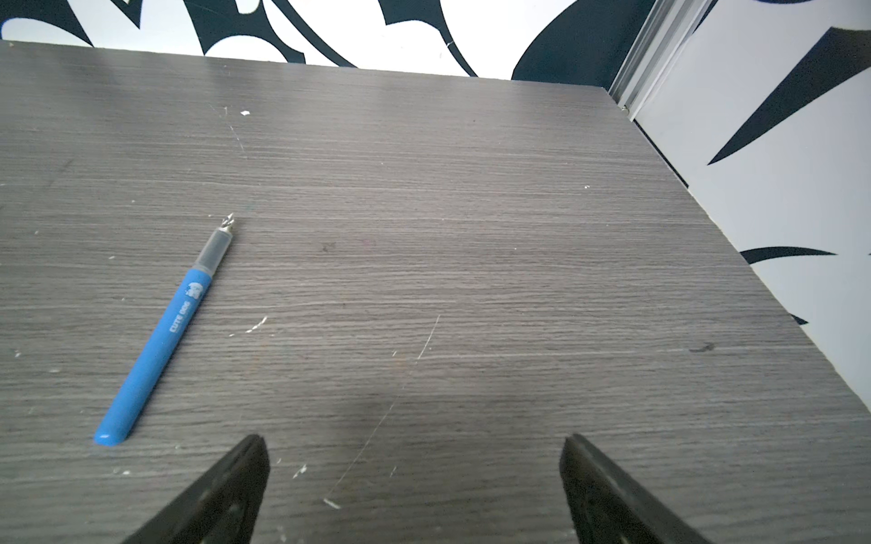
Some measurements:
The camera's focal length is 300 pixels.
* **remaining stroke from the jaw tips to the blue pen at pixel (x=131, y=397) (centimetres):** 4
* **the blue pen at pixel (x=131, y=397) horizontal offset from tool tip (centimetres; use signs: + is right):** -12
